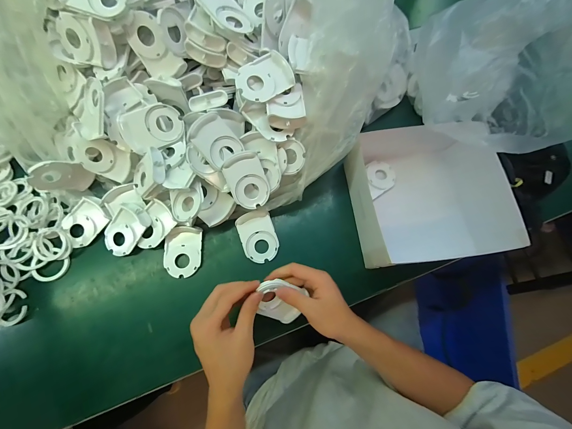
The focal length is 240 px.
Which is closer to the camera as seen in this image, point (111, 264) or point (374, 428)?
point (374, 428)

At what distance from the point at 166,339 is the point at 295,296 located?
22.1 centimetres

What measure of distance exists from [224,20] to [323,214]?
31.9cm

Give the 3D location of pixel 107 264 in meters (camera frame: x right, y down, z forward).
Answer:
(-0.288, 0.080, 0.397)

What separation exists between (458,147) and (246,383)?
1.909 ft

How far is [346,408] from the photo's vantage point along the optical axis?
1.118ft

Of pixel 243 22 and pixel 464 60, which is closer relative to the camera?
pixel 464 60

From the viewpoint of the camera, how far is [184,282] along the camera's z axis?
39.4cm

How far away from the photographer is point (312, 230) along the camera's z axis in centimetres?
42.9

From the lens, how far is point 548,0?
0.907 feet

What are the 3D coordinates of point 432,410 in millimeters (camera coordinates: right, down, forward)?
(185, 247, 306)

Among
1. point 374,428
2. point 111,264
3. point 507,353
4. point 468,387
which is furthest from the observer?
point 507,353

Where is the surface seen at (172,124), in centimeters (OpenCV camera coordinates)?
(-17.4, -13.9, 37.6)

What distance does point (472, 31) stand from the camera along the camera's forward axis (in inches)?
12.01

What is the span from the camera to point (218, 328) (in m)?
0.272

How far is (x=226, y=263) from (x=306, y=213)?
0.522 feet

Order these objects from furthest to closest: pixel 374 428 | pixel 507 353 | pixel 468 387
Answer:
pixel 507 353 → pixel 468 387 → pixel 374 428

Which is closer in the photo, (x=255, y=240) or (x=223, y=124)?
(x=223, y=124)

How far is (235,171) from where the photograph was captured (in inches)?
14.10

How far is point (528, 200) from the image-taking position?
0.443m

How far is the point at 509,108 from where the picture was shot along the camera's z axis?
391 mm

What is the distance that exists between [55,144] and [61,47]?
151 mm

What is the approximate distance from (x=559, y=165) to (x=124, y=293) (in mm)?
745
